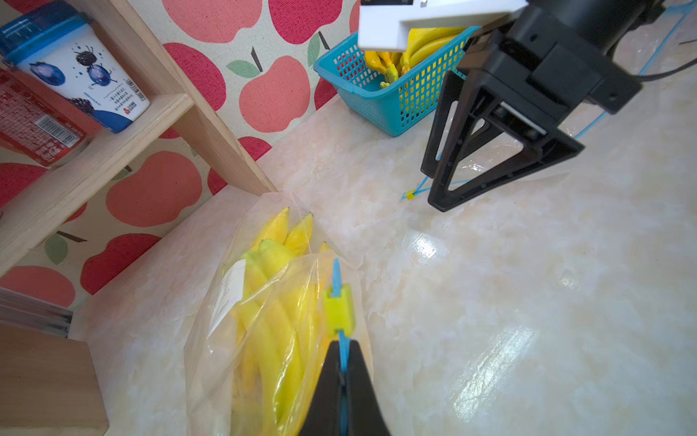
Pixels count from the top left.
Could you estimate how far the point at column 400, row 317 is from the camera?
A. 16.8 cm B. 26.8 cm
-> B
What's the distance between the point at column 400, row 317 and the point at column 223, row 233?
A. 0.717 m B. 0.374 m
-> B
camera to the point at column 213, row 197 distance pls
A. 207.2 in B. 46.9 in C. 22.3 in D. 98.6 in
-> C
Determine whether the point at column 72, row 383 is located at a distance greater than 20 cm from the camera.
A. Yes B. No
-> A
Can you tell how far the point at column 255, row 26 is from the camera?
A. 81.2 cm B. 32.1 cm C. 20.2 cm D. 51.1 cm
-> D
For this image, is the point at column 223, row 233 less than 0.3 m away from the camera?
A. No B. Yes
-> A
